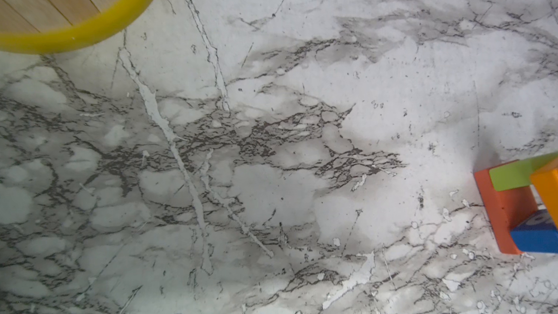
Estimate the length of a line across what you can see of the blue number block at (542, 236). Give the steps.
Physical size ≈ 2.7 cm
Opposite edges: (519, 250), (556, 229)
Size in the image = √((556 − 519)² + (250 − 229)²) = 43 px
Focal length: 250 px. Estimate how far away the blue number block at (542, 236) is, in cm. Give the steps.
Distance = focal length × physical size ÷ size in the image = 250 × 2.7 ÷ 43 = 15.7 cm
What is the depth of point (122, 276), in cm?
15.2
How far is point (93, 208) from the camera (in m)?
0.16
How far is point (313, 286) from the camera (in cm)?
16.6
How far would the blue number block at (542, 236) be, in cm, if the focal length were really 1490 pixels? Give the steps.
Distance = focal length × physical size ÷ size in the image = 1490 × 2.7 ÷ 43 = 93.6 cm
